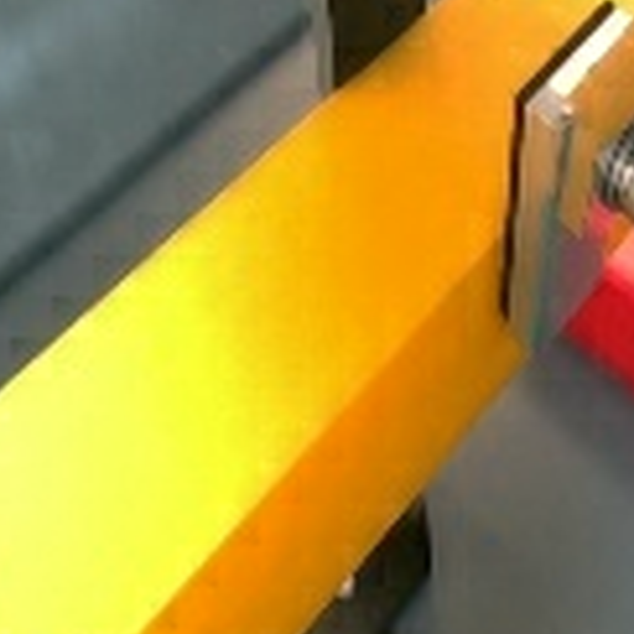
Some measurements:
[request] What's the depth to pixel (7, 579)? Measure in mm.
[reply] 110 millimetres
[request] Is pixel (85, 215) less than 700 millimetres away from where the picture was taken? Answer yes or no.
[reply] yes
[request] So how far is pixel (231, 496) from pixel (7, 579)? Measure in mm.
[reply] 30 millimetres
[request] What's the range from the camera to pixel (80, 174)? Measure in mm.
[reply] 498 millimetres
[request] How far does pixel (231, 496) lie from the point of view of this shot? Measure in mm.
[reply] 113 millimetres
[request] Find the distance between pixel (397, 371) and the camera. Measure in mm.
[reply] 127 millimetres
[request] I want to know how far pixel (350, 600) is from the camera. Measure in mm.
[reply] 349 millimetres
